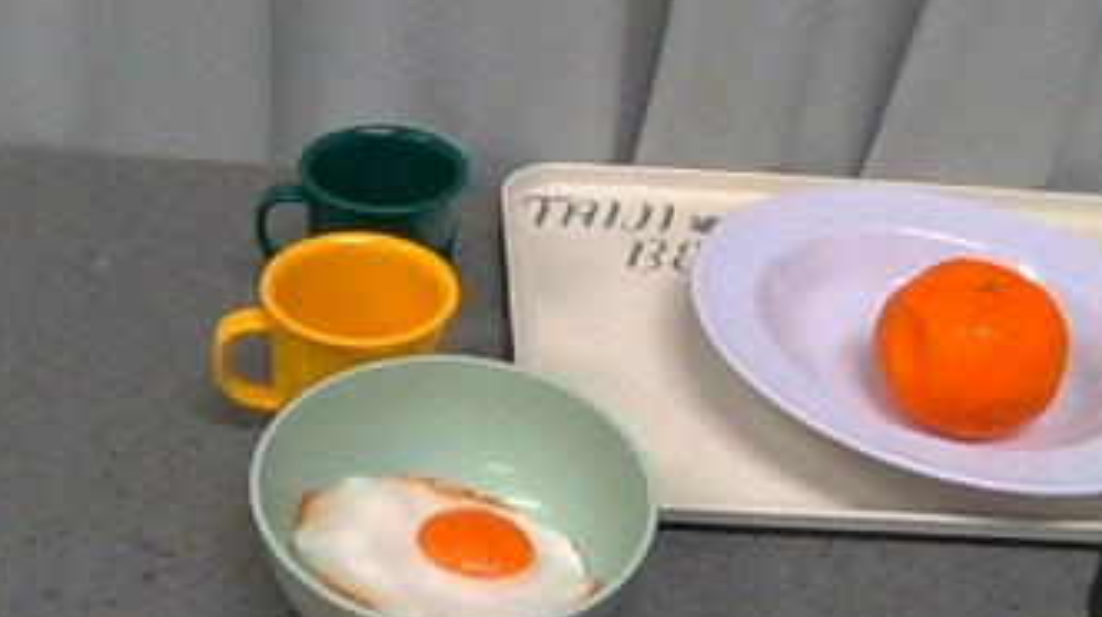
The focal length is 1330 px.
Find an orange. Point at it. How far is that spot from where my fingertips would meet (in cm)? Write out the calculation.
Where the fingertips would meet: at (540, 552), depth ≈ 10.2 cm
Orange: at (974, 343), depth ≈ 52.5 cm
Forward = object depth - fingertip depth = 52.5 - 10.2 = 42.3 cm
Right of the fingertips ≈ 21.6 cm
Down from the fingertips ≈ -0.6 cm
Straight-line distance = sqrt(forward^2 + right^2 + down^2) = sqrt(42.3^2 + 21.6^2 + (-0.6)^2) = 47.5 cm
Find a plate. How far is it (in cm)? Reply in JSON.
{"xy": [794, 276], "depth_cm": 63.7}
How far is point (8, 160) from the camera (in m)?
0.721
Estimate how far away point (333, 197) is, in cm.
56.6
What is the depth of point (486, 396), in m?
0.492
